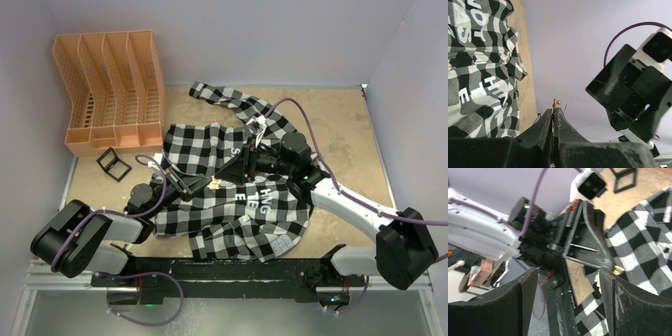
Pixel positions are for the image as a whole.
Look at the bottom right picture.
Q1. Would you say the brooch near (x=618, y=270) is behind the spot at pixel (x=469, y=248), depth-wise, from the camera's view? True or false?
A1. False.

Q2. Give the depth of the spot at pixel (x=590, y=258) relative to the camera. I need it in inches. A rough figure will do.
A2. 9 inches.

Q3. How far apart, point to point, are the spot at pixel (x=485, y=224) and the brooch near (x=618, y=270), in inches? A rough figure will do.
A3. 11 inches.

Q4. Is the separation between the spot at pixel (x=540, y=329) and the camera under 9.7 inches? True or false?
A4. False.

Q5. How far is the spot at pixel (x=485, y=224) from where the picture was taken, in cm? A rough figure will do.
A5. 34 centimeters.

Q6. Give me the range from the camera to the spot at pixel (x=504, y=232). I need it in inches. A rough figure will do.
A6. 14 inches.

